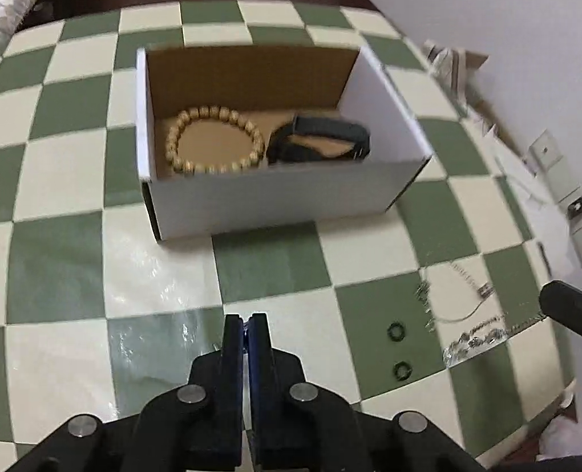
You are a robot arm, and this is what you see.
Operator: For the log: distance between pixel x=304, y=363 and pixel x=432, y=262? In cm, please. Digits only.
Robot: 13.3
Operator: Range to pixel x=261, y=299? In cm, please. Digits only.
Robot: 22.3
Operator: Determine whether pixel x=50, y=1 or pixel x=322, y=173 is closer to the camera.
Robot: pixel x=322, y=173
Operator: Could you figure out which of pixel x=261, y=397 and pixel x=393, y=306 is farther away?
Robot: pixel x=393, y=306
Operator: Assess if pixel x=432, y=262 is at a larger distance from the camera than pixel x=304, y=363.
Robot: yes
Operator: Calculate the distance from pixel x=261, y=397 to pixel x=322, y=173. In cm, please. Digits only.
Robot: 14.3
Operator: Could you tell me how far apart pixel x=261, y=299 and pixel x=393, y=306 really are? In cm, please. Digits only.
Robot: 9.6
